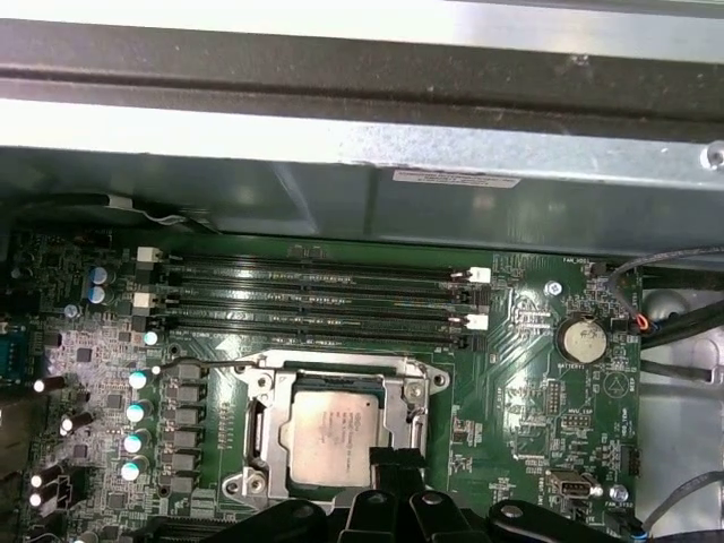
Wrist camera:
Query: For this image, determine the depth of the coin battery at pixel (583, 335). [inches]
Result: 8.1in.
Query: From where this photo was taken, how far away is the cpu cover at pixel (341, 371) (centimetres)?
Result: 20.8cm.
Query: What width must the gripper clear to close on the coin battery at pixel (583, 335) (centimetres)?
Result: 2.3cm.
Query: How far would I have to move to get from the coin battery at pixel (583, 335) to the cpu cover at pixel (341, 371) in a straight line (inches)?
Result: 4.5in.
